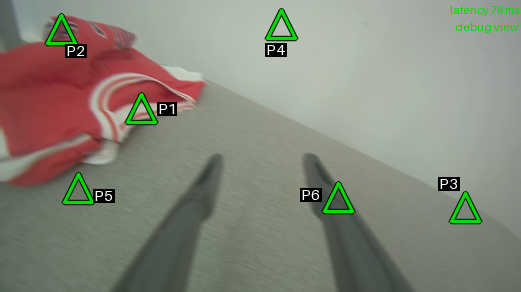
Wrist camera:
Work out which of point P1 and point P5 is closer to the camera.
point P5
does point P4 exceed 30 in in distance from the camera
no
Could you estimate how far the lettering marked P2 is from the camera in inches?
7.9 in
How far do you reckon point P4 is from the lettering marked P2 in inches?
17.8 in
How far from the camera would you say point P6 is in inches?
3.1 in
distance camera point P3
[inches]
17.8 in
